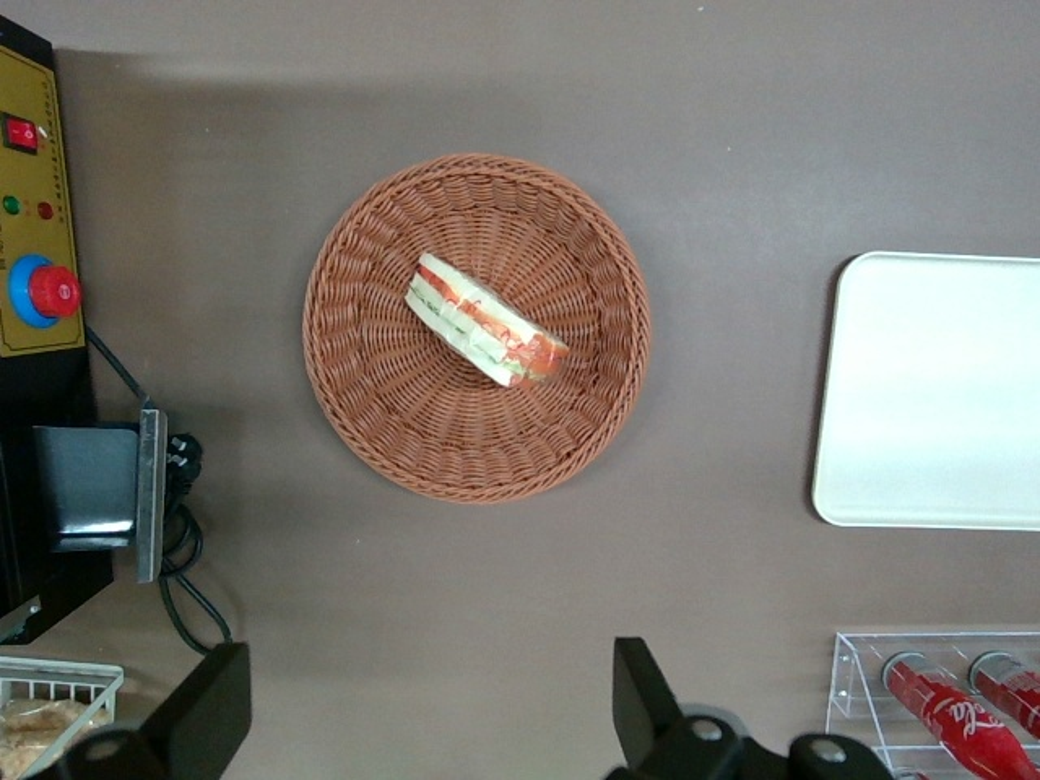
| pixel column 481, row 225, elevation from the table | 1.7 centimeters |
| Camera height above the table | 58.7 centimeters |
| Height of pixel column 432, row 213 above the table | 2.3 centimeters |
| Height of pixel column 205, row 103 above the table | 0.0 centimeters |
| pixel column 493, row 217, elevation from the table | 1.8 centimeters |
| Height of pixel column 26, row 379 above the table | 8.9 centimeters |
